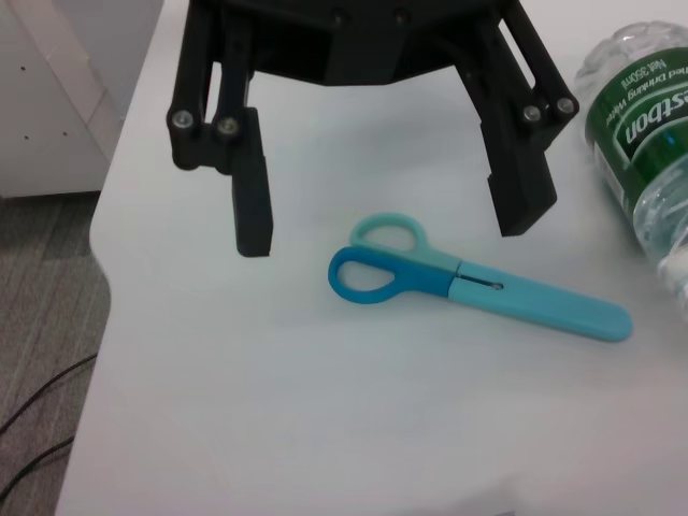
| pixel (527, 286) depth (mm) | 262 |
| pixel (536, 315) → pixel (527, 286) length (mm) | 13 |
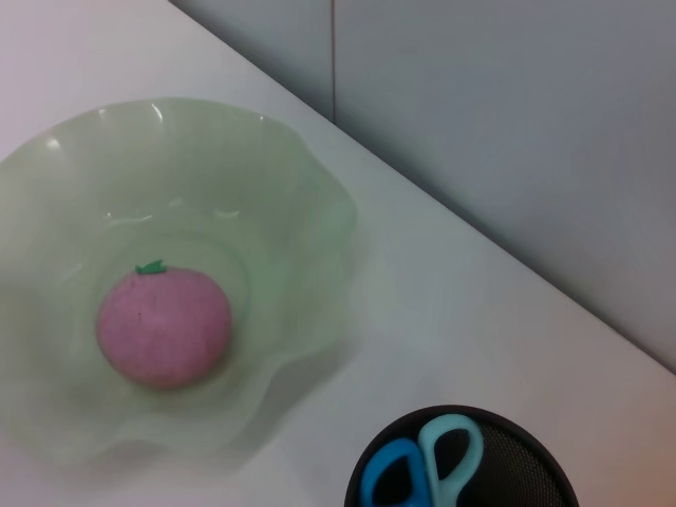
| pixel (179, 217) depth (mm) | 408 |
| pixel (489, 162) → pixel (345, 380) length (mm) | 153 |
